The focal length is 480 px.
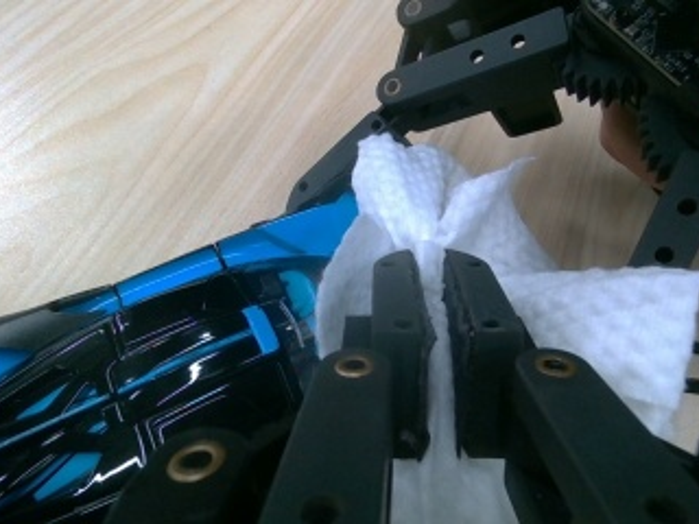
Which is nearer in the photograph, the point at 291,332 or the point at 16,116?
the point at 291,332

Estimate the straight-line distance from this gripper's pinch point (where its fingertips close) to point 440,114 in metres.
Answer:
0.047

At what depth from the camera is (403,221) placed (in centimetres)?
9.5

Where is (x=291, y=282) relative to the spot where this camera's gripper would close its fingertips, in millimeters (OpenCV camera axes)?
(-32, -2, 5)

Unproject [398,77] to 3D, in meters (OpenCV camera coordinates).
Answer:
(0.013, -0.049, 0.124)

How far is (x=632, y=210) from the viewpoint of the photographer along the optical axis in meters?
0.173

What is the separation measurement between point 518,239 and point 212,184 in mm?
103

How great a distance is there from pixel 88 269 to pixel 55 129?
0.192ft

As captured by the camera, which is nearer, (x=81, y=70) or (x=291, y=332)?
(x=291, y=332)

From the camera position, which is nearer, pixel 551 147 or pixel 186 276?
pixel 186 276

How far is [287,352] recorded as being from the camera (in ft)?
0.325

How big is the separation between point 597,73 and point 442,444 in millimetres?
88

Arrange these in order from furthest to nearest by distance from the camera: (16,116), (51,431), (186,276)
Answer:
(16,116) → (186,276) → (51,431)

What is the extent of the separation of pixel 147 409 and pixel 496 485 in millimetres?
65

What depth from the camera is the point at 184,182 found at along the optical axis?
6.31 inches

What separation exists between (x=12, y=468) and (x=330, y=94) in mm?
153

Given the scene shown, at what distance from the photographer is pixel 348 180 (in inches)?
4.74

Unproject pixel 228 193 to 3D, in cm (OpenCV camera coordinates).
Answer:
(-4.0, -2.3, 16.0)

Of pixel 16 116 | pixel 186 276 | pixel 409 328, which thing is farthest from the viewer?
pixel 16 116

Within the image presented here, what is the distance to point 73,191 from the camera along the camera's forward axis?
0.155 meters

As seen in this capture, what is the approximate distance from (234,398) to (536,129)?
0.121 metres

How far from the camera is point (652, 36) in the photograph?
0.089 meters

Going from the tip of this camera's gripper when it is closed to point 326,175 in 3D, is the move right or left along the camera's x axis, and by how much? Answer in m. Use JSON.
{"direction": "left", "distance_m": 0.023}

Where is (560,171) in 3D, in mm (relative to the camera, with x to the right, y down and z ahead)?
(82, -35, 179)

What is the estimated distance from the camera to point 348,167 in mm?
118

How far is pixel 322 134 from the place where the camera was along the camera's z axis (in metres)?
0.177

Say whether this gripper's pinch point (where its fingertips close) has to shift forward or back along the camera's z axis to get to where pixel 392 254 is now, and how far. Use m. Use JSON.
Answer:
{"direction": "back", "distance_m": 0.023}
